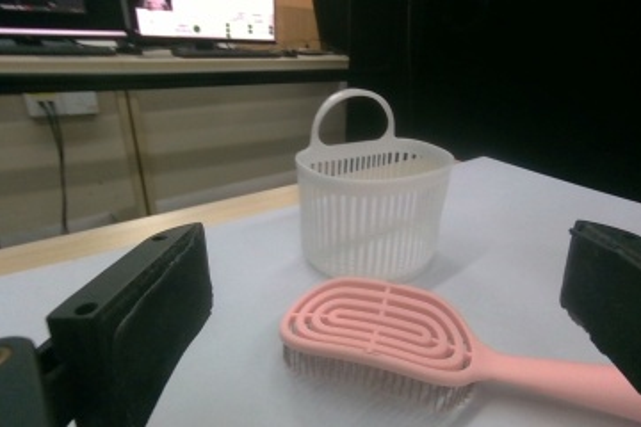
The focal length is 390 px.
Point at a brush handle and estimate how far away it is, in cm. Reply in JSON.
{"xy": [592, 386], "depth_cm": 20.3}
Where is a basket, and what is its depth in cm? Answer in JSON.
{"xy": [371, 182], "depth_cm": 26.5}
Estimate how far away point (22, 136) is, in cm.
109.4
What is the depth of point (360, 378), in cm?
22.8
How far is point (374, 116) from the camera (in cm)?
147.1
